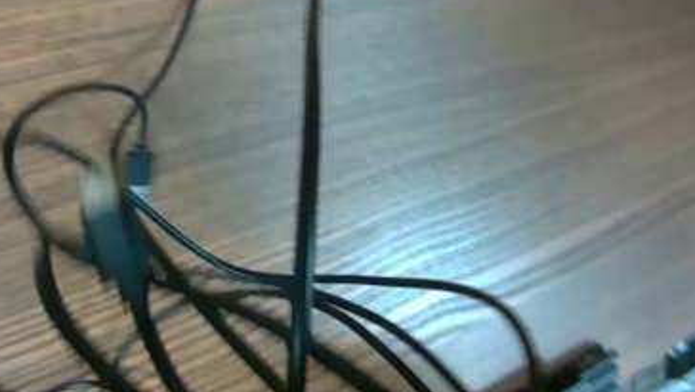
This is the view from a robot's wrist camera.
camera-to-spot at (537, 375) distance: 55 cm
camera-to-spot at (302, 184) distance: 38 cm
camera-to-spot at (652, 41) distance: 54 cm
